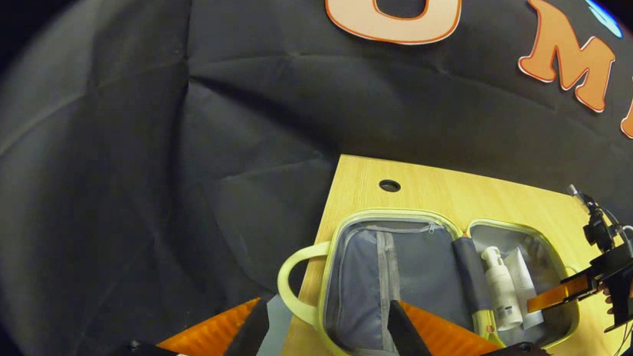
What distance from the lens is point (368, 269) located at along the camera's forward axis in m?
0.354

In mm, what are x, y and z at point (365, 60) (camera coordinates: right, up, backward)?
(104, 309, -493)

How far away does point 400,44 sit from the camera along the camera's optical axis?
44.2cm

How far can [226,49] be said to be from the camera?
20.12 inches

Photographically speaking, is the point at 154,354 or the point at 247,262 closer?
the point at 154,354

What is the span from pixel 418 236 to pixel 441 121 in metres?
0.359

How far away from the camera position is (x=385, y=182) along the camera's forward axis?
0.641m

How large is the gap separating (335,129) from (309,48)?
0.856 ft

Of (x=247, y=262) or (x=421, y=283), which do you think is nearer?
(x=421, y=283)

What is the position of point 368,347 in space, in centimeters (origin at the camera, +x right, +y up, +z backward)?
(6.2, -23.5, -22.9)

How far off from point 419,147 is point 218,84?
581 millimetres

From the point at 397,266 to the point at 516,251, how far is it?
0.859 ft

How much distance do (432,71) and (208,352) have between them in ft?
2.084

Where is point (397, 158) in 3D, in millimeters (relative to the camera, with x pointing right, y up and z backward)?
(236, 68, -694)

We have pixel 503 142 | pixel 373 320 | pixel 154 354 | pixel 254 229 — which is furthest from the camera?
pixel 254 229

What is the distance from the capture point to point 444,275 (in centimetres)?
33.0

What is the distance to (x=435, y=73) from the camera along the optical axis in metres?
0.480

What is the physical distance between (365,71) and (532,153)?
56.0 cm

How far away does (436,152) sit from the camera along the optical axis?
63.9 centimetres

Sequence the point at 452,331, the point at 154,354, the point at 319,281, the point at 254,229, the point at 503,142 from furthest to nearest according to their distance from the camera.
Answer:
the point at 254,229
the point at 503,142
the point at 319,281
the point at 452,331
the point at 154,354

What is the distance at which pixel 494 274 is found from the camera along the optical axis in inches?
12.07

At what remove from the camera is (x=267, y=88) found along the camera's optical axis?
22.93 inches

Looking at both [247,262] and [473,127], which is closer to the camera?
[473,127]
